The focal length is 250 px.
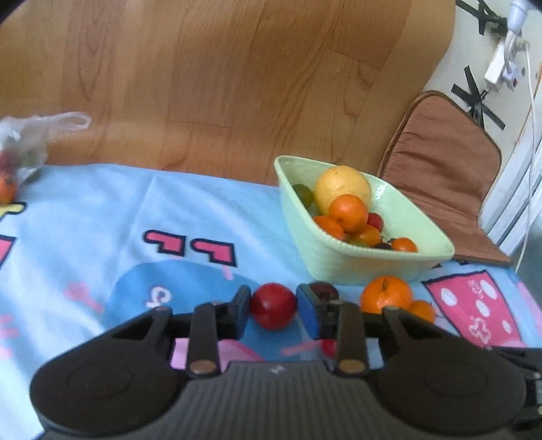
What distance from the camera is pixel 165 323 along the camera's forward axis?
0.270 feet

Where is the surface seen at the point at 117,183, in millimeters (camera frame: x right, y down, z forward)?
(-177, -54, 234)

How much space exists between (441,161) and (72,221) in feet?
1.801

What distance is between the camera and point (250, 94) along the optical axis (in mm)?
294

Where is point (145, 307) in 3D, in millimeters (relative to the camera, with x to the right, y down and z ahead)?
(-85, 48, 141)

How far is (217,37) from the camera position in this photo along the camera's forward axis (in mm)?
228

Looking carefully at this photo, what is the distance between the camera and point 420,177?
0.400 meters

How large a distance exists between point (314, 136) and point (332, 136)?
0.029 metres

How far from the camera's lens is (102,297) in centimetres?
13.3

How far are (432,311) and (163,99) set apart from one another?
0.382 m

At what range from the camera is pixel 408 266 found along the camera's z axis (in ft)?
0.626

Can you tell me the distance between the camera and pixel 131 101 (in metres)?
0.262

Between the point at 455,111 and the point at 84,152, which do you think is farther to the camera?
the point at 455,111

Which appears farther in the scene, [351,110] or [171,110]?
[351,110]

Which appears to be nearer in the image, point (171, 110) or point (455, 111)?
point (171, 110)

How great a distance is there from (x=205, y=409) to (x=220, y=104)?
13.06 inches

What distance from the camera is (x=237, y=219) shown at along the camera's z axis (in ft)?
0.805

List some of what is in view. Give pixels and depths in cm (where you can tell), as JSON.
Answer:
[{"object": "red fruit", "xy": [273, 306], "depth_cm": 14.3}, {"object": "yellow grapefruit", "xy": [342, 191], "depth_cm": 24.8}, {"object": "clear plastic bag", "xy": [27, 146]}, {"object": "blue cartoon tablecloth", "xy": [85, 244], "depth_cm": 16.0}, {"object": "pale green bowl", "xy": [356, 264], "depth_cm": 17.8}]
